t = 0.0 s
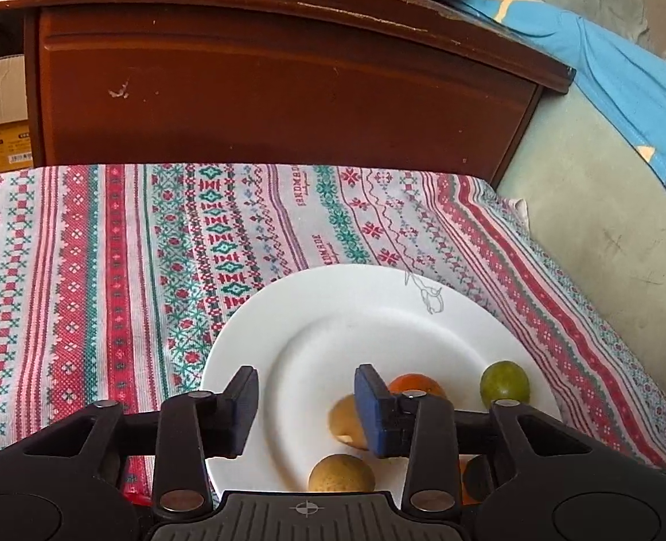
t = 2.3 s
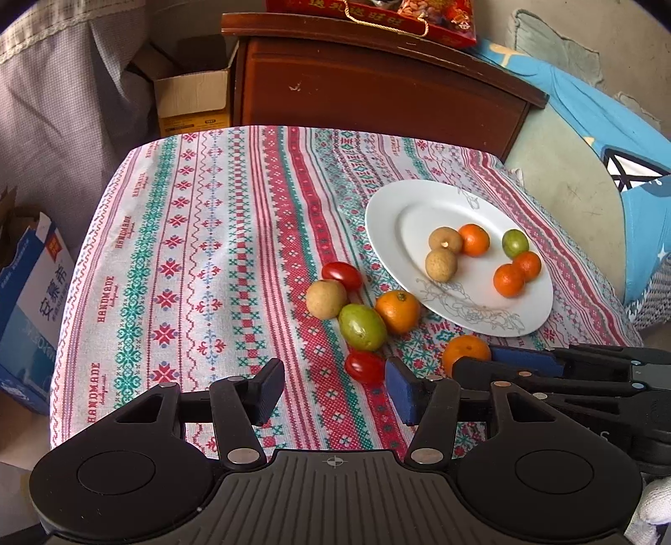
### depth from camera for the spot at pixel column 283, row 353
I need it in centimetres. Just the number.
19.1

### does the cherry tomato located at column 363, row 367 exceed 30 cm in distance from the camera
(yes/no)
No.

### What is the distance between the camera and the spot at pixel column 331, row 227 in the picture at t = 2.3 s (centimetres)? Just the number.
27.0

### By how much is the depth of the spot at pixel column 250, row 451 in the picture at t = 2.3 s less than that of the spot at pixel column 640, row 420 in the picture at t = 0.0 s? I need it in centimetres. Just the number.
18.6

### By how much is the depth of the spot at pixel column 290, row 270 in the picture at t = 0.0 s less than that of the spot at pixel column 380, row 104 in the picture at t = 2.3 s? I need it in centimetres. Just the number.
9.2

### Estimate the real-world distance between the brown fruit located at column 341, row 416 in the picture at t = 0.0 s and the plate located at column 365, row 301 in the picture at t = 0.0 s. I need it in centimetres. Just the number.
9.0

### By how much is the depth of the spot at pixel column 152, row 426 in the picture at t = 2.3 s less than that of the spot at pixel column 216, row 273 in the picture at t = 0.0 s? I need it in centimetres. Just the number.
18.2

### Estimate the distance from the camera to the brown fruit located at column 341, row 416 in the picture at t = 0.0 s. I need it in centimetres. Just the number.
18.2

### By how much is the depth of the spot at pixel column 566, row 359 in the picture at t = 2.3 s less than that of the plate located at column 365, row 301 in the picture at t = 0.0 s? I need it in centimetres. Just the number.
10.2

